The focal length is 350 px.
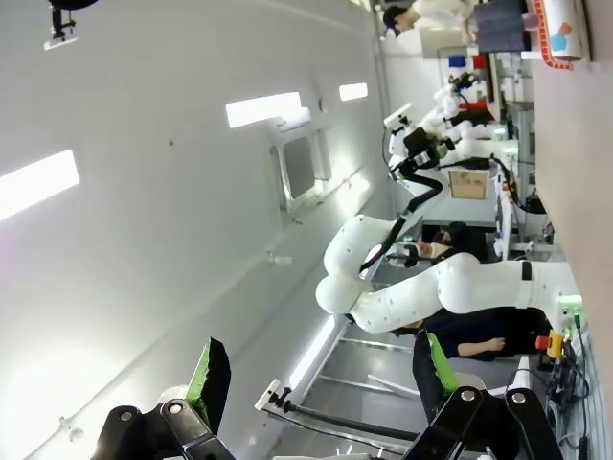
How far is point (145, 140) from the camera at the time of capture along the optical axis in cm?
180.8

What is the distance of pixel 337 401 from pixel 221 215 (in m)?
2.035

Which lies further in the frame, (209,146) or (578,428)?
(209,146)

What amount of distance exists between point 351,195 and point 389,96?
2442mm

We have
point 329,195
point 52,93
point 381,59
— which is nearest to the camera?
point 52,93

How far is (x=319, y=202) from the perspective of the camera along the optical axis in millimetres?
3606

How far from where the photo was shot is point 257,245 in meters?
2.761

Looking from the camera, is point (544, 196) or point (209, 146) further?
point (209, 146)

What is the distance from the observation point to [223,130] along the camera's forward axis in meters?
2.374

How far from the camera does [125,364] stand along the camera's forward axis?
5.734ft

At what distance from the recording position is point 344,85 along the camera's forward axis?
4147mm

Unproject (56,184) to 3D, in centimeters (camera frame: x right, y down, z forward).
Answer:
(-117.8, -24.8, 133.5)

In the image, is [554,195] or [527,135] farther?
[527,135]

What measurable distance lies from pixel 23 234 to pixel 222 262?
141.0 centimetres

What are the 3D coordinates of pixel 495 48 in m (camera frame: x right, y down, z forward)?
(0.275, -0.274, 0.402)

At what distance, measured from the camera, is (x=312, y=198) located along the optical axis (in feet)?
11.520

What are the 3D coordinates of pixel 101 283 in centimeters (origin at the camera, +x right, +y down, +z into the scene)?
(-108.8, 24.4, 162.3)

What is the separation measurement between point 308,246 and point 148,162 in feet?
6.299

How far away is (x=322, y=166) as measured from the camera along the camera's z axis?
140.87 inches

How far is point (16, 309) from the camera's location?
3.924ft

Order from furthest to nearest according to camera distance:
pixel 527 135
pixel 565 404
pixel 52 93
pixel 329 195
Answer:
pixel 329 195 → pixel 527 135 → pixel 52 93 → pixel 565 404

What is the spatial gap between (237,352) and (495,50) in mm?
2580

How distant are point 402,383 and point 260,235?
1.954 m
